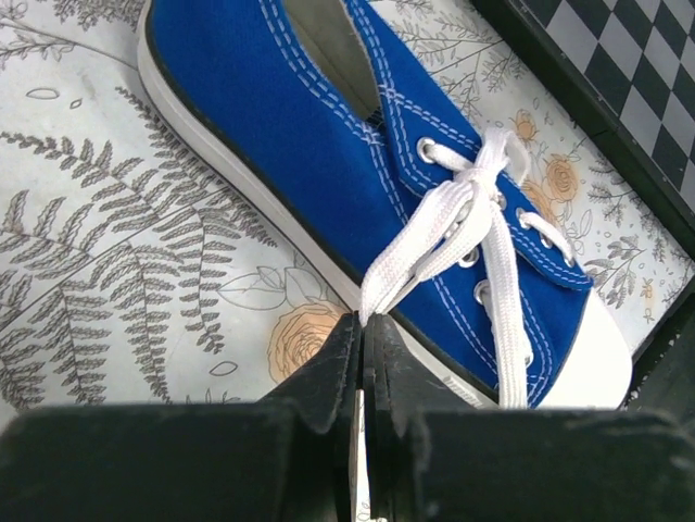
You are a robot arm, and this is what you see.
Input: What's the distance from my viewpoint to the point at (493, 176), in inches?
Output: About 6 in.
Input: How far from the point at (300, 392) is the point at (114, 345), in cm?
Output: About 10 cm.
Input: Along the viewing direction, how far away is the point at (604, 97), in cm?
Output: About 28 cm.
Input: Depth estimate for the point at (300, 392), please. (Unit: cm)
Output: About 8 cm.
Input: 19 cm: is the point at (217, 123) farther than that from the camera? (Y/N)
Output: N.
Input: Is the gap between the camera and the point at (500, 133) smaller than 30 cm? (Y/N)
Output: Y.
